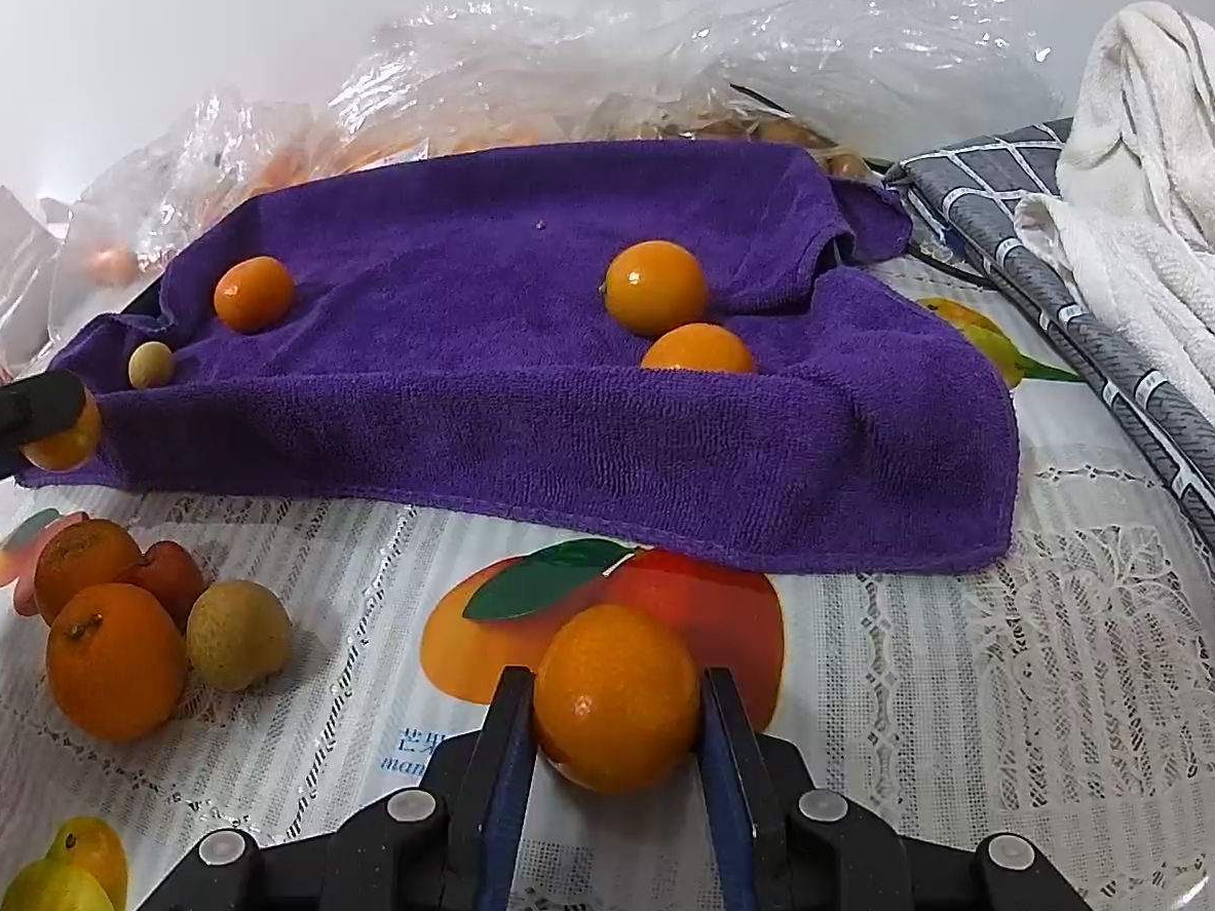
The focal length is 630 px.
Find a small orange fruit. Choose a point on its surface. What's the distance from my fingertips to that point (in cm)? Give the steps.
Where the fingertips would meet: at (622, 700), depth ≈ 12.9 cm
Small orange fruit: at (652, 282), depth ≈ 19.2 cm
Forward = object depth - fingertip depth = 19.2 - 12.9 = 6.3 cm
Right of the fingertips ≈ 1.0 cm
Down from the fingertips ≈ -11.4 cm
Straight-line distance = √(forward² + right² + down²) = √(6.3² + 1.0² + (-11.4)²) = 13.1 cm
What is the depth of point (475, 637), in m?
0.14
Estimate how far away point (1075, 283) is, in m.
0.18
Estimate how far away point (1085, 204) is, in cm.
18.9
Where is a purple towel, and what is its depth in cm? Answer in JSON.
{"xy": [487, 389], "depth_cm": 14.7}
